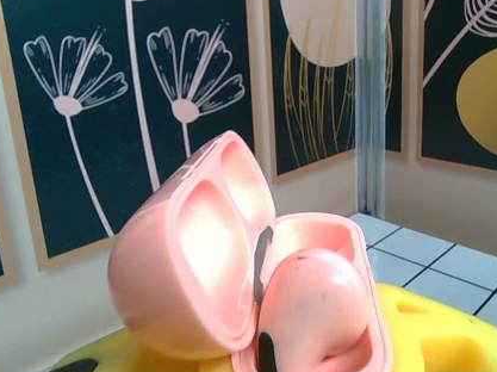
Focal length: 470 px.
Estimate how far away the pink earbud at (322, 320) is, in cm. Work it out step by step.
Physical size: about 1.6 cm
Opposite edges: (261, 306), (364, 330)
Size in pixels = sqrt((364 - 261)^2 + (330 - 306)^2) = 106 px
Depth = focal length * physical size / size in pixels = 470 * 1.6 / 106 = 7.1 cm
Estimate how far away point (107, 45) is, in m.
0.534
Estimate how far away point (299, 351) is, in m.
0.066
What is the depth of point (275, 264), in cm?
9.0
